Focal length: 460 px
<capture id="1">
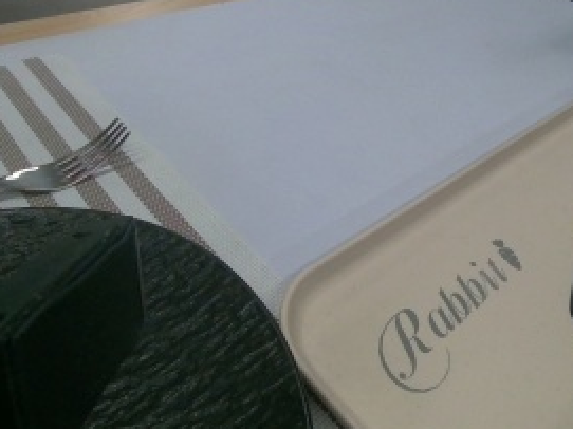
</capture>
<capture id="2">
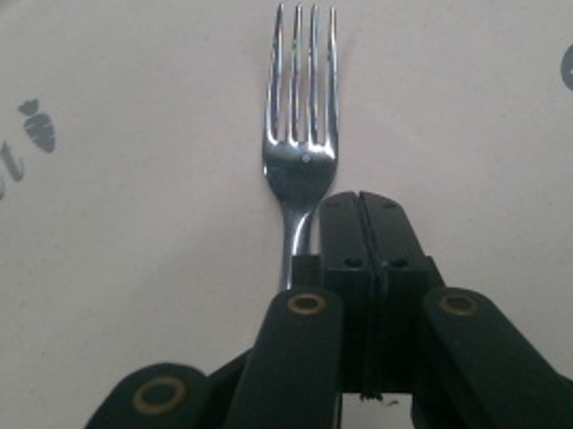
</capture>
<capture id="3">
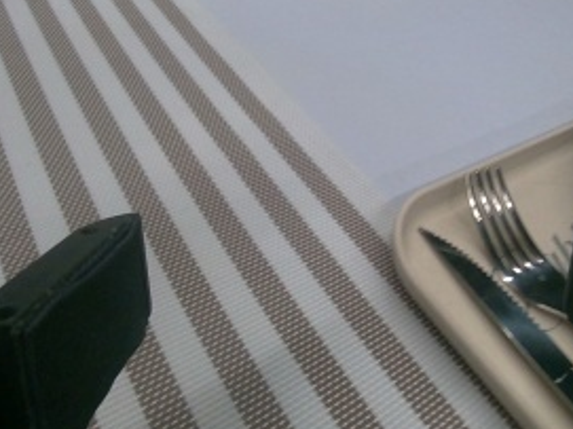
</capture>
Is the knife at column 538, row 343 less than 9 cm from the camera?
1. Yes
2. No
2. No
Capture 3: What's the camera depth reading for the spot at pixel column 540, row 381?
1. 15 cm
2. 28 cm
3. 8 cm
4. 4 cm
1. 15 cm
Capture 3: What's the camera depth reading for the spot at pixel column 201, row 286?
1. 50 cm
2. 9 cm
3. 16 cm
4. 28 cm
3. 16 cm
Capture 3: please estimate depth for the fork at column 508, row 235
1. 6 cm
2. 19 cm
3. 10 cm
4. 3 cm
2. 19 cm
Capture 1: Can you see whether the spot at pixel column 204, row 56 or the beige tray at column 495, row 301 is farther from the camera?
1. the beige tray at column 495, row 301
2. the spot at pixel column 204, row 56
2. the spot at pixel column 204, row 56
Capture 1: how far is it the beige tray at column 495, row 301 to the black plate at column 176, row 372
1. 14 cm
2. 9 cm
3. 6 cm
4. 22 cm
1. 14 cm
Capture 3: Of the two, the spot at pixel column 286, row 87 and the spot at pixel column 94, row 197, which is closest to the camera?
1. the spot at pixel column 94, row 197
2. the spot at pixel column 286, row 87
1. the spot at pixel column 94, row 197
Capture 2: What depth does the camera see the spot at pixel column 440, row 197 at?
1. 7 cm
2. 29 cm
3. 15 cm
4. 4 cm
3. 15 cm
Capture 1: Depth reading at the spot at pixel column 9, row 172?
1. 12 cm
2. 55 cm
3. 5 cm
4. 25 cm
4. 25 cm
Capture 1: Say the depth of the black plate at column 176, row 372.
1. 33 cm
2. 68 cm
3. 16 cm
3. 16 cm
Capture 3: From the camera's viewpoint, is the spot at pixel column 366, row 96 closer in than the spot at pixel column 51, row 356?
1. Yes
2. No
2. No
